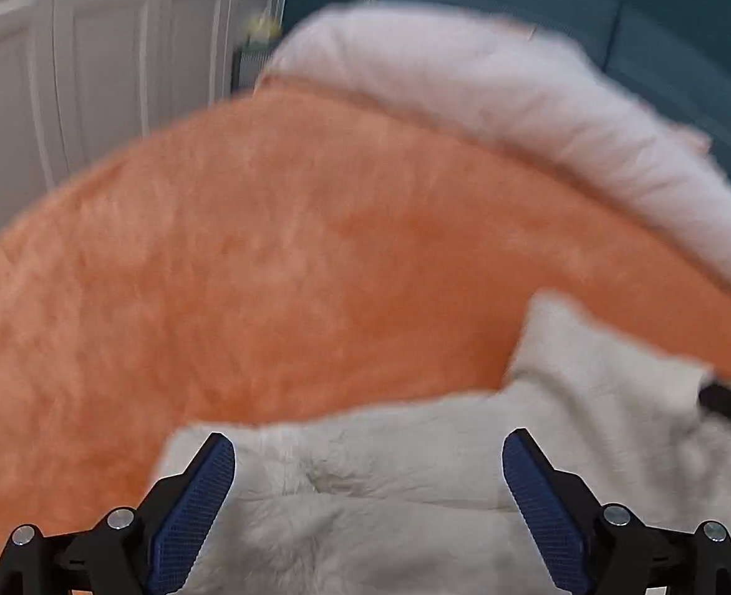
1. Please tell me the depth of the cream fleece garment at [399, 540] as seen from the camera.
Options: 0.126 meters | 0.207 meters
0.126 meters
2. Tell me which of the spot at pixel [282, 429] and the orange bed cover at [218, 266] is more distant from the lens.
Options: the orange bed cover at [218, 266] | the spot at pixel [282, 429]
the orange bed cover at [218, 266]
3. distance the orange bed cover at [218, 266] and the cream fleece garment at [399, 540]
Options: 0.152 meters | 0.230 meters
0.230 meters
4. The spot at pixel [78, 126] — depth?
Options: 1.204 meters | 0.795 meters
0.795 meters
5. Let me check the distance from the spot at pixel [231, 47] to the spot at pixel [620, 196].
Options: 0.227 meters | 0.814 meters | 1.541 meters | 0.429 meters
1.541 meters
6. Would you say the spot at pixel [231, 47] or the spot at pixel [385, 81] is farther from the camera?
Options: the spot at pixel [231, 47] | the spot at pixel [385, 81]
the spot at pixel [231, 47]
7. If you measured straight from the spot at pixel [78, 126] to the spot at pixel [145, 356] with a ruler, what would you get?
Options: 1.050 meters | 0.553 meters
1.050 meters
